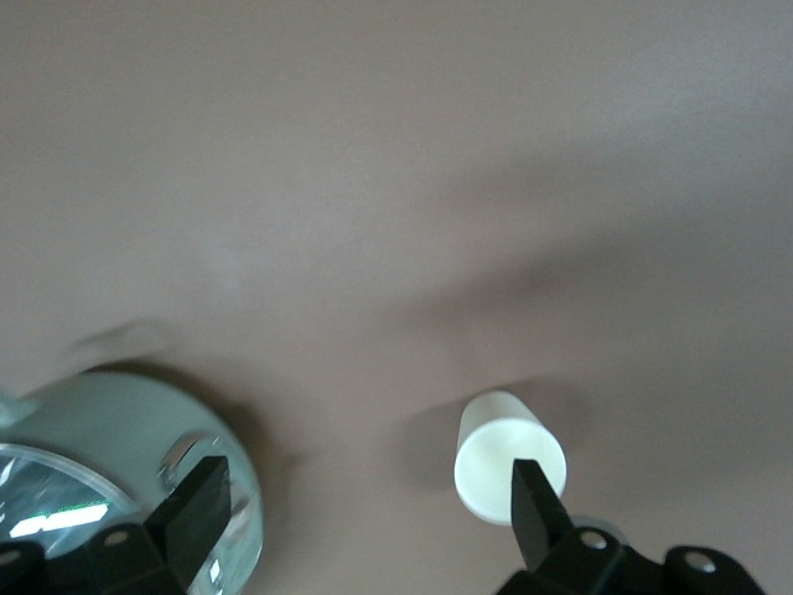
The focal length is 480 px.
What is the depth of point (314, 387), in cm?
41.3
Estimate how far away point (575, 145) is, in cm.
36.6
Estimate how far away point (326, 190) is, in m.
0.382
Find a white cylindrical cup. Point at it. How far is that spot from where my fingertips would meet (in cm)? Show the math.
Where the fingertips would meet: pixel (370, 484), depth ≈ 16.4 cm
White cylindrical cup: pixel (502, 433), depth ≈ 32.6 cm
Forward = object depth - fingertip depth = 32.6 - 16.4 = 16.2 cm
Right of the fingertips ≈ 8.0 cm
Down from the fingertips ≈ 2.6 cm
Distance = √(forward² + right² + down²) = √(16.2² + 8.0² + 2.6²) = 18.3 cm
